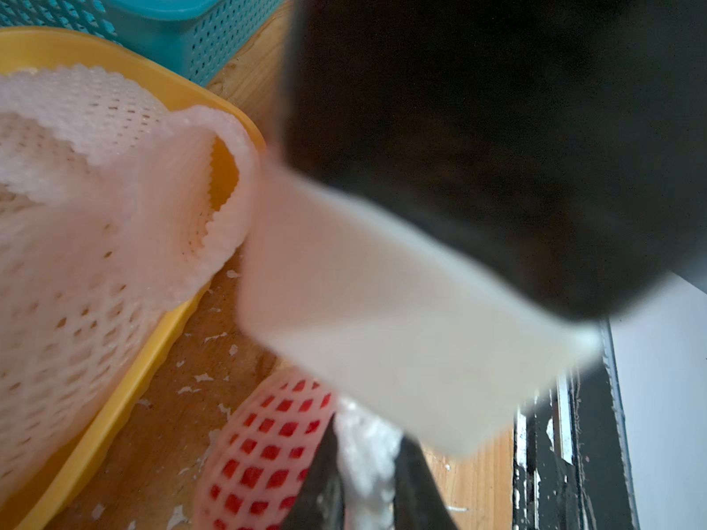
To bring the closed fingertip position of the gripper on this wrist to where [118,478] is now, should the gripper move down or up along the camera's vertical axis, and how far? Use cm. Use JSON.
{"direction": "down", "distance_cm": 5.3}

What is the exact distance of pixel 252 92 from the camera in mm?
310

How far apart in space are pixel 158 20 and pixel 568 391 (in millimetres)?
413

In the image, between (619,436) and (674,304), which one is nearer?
(619,436)

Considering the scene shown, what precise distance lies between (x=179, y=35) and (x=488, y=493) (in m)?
0.364

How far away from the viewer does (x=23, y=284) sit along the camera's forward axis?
0.347 ft

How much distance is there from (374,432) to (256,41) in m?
0.412

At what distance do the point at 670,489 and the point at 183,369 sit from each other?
427mm

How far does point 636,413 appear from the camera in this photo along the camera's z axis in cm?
29.0

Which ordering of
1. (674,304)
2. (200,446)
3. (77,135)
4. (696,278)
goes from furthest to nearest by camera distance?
(696,278)
(674,304)
(200,446)
(77,135)

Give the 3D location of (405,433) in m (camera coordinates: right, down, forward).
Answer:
(0.013, 0.037, 0.071)

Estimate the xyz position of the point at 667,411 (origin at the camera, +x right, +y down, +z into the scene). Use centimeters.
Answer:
(34.1, 14.9, 30.7)

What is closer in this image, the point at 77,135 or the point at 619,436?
the point at 77,135

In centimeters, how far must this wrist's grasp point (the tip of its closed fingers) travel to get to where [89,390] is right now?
11.1

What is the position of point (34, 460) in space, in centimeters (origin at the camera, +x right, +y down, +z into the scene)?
(-12.7, 7.3, 12.9)

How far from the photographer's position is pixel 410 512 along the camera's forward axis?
0.201 feet

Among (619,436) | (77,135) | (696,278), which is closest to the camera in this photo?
(77,135)

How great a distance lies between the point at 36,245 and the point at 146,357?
0.173 ft

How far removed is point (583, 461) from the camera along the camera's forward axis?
24.9 cm

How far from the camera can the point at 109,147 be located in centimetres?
11.4

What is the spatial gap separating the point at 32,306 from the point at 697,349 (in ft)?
2.092

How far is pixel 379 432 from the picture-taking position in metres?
0.075

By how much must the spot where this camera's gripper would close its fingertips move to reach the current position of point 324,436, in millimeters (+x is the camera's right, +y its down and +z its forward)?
(-13, -4, -14)

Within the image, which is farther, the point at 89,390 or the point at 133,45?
the point at 133,45

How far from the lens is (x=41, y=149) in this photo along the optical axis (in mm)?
108

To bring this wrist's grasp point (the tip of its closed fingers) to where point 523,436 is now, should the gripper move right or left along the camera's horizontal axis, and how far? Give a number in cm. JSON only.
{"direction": "right", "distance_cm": 13.6}

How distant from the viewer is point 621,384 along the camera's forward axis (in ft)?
0.988
